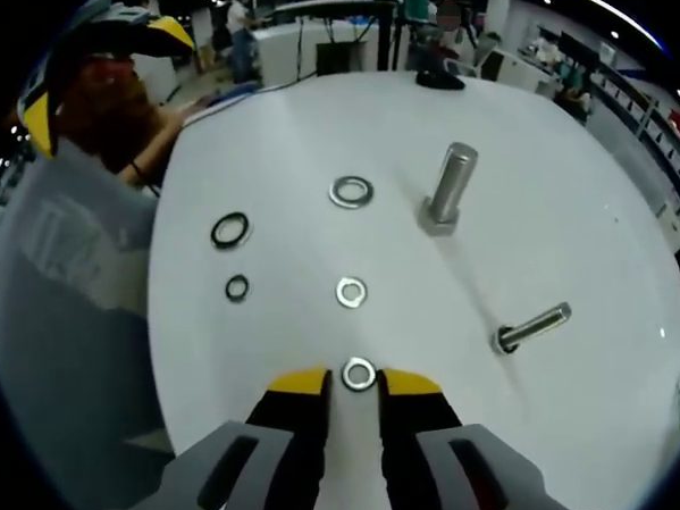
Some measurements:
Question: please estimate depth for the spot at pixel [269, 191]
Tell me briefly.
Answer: The estimated depth of the spot at pixel [269, 191] from the camera is 196mm.

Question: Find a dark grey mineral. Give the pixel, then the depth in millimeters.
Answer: There isn't a dark grey mineral in this view.

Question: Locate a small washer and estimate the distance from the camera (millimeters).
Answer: [359, 375], 120mm

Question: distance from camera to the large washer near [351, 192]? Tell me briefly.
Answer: The distance between the lens and the large washer near [351, 192] is 191mm.

